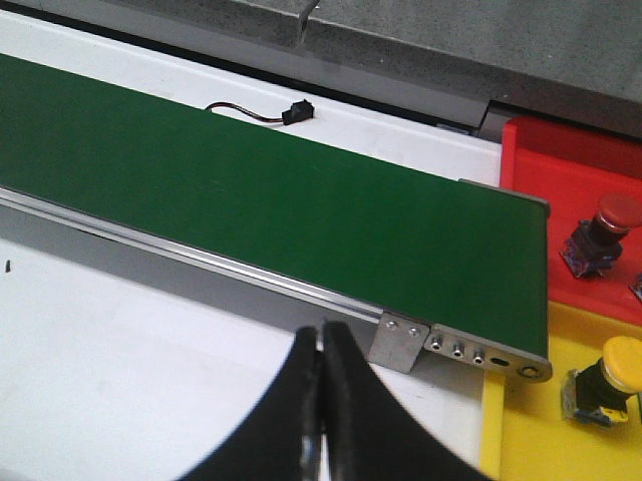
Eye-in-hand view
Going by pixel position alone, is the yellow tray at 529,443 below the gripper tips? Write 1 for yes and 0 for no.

1.

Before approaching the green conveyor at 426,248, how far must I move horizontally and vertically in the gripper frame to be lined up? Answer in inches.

Right by 3.1 inches, then down by 2.9 inches.

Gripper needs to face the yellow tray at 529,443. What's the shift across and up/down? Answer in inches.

Right by 5.7 inches, then down by 7.7 inches.

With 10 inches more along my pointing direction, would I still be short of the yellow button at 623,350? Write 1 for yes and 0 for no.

0

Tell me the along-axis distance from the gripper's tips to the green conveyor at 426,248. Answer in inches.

9.8 inches.

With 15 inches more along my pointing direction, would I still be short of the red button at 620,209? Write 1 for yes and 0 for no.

0

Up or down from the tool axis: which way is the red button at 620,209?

Down.

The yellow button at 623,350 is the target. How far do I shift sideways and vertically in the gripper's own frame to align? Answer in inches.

Right by 7.6 inches, then down by 4.6 inches.

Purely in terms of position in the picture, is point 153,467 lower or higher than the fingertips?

Lower.

